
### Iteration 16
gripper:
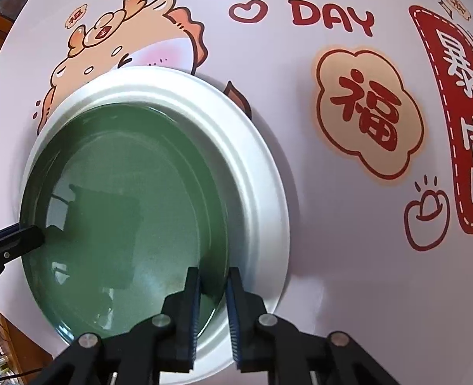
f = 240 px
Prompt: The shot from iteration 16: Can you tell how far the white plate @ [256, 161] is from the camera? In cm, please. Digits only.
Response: 11.9


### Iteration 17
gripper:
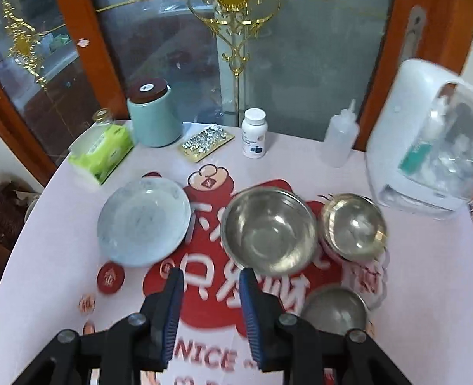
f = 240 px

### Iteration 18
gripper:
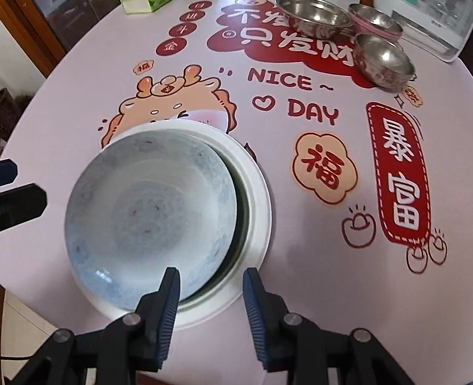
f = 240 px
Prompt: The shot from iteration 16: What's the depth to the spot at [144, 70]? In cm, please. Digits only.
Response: 13.2

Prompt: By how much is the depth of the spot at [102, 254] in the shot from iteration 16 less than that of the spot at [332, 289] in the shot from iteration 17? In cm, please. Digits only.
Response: 15.2


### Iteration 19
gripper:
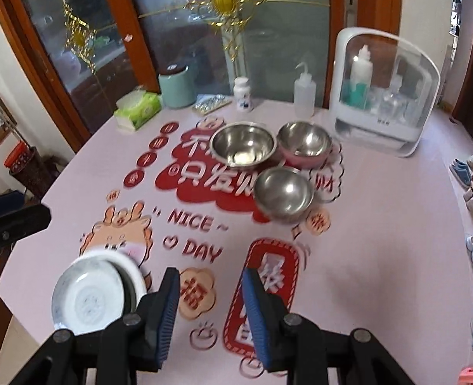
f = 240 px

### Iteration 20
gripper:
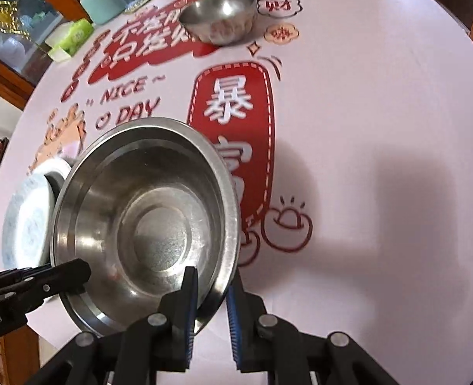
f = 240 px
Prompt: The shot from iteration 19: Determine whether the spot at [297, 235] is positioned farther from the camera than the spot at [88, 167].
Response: No

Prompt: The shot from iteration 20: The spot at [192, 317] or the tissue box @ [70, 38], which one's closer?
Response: spot at [192, 317]

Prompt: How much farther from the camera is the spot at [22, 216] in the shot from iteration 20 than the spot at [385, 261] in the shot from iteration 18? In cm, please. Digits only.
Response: 5.8

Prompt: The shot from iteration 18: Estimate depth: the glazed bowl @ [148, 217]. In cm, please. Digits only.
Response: 22.4

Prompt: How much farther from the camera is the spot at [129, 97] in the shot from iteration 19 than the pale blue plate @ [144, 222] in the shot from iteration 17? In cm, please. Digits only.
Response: 25.7

